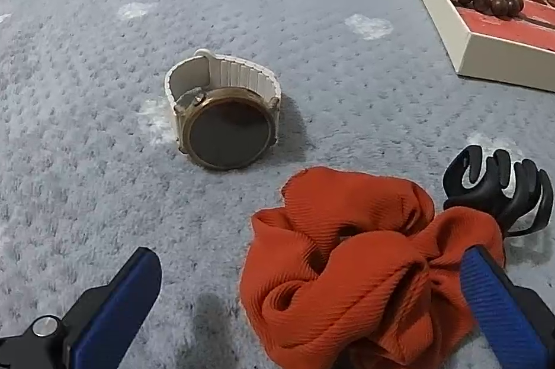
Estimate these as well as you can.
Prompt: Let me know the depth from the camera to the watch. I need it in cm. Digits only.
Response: 15.8

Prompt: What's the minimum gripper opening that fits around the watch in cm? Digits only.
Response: 5.0

